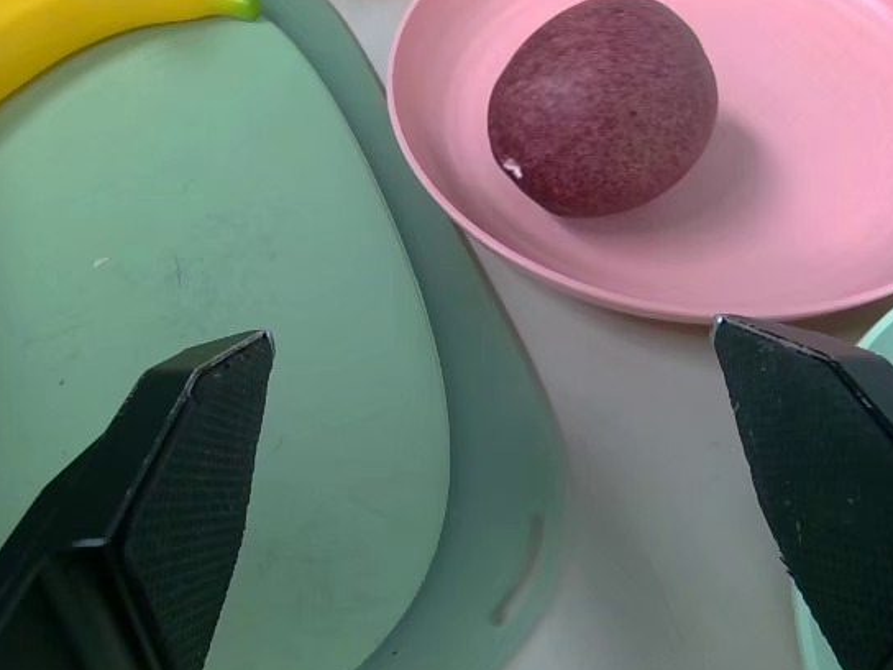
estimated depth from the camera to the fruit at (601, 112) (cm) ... 16.9
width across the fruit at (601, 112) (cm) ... 6.2
